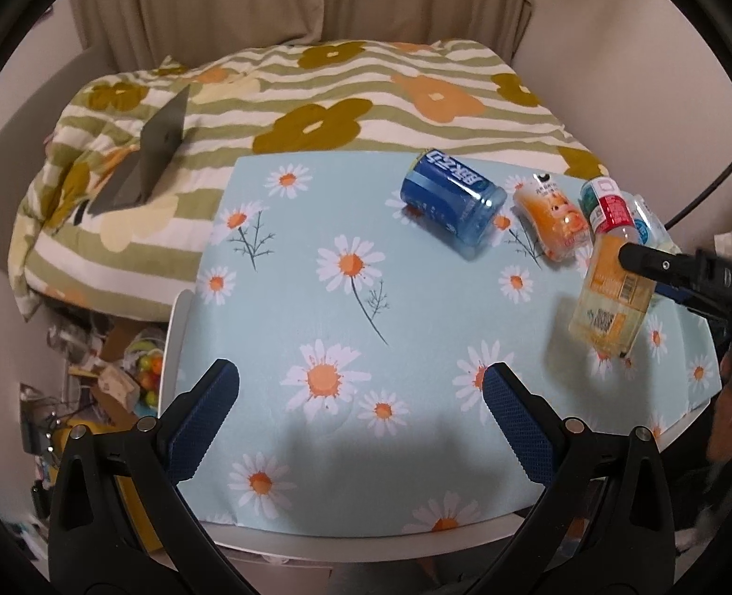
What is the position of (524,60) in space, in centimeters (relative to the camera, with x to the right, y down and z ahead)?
(77.2, -111.5, 87.3)

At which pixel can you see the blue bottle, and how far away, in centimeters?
(451, 202), 23.2 centimeters

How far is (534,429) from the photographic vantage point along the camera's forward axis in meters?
0.071

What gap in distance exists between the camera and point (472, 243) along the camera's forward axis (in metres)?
0.249

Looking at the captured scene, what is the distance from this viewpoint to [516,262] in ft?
0.879

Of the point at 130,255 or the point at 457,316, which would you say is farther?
the point at 130,255

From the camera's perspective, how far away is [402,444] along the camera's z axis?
0.651ft

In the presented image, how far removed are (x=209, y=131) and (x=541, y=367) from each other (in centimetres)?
88.8

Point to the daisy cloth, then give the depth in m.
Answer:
[411,321], 0.239 m

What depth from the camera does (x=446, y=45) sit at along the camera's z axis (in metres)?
0.927

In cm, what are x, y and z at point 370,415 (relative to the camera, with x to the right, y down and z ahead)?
(0.4, 9.0, 20.7)

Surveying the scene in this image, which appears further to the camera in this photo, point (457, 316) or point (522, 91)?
point (522, 91)

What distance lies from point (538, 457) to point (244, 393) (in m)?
0.206

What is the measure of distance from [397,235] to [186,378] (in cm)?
22.7

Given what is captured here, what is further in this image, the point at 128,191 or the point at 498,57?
the point at 498,57

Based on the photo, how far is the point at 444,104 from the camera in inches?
27.06

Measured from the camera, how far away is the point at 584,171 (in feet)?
1.501

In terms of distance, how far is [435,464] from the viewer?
0.627ft

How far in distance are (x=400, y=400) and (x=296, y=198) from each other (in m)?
0.222

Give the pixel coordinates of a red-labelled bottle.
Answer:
(607, 209)
